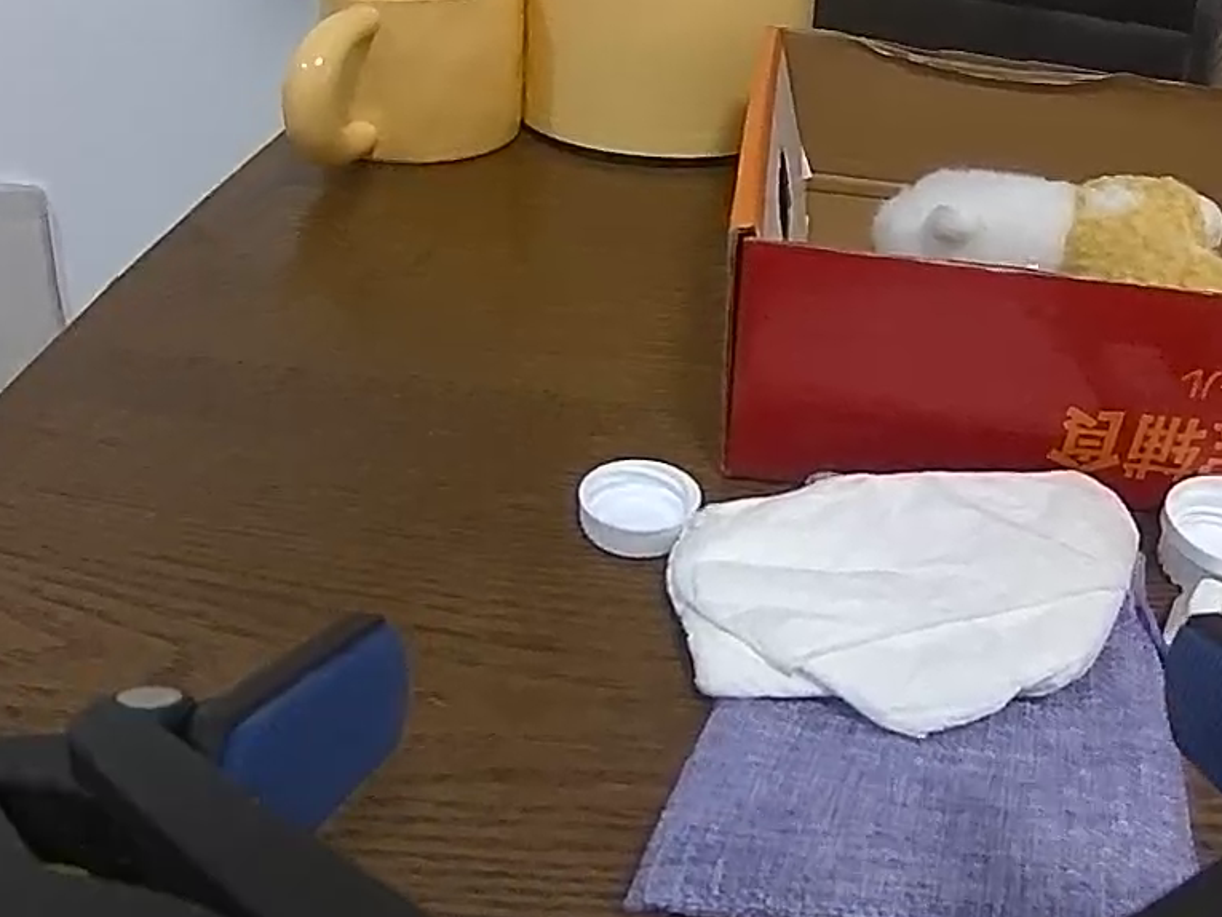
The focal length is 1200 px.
[INFO] estimated depth of the white cloth at 924,601: 0.253 metres
[INFO] grip width for the white cloth at 924,601: 0.099 metres
[INFO] the plush toy at 1155,234 z-depth: 0.359 metres
